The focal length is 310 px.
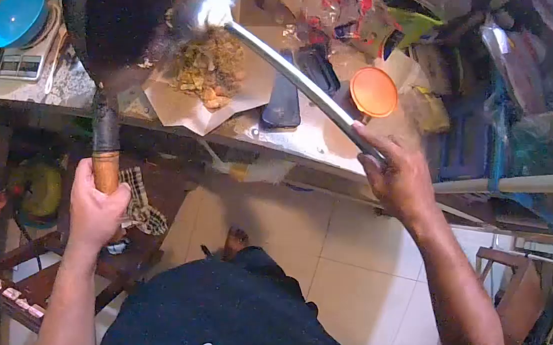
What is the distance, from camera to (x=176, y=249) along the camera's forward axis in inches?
49.69

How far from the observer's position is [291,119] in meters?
0.58

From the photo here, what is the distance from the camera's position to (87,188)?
0.34 meters

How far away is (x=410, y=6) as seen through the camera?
500 millimetres

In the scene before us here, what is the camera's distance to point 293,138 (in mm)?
596

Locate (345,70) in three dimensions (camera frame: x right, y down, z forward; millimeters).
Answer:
(154, -216, 623)

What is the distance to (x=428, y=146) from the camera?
62.2 cm

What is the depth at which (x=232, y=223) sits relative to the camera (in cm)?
134.6

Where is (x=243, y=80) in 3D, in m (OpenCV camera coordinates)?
(-0.055, -0.175, 0.568)

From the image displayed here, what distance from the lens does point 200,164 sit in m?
1.34

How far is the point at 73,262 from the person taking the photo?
30.7 centimetres

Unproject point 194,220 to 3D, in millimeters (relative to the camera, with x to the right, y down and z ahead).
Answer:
(-360, 209, 1315)
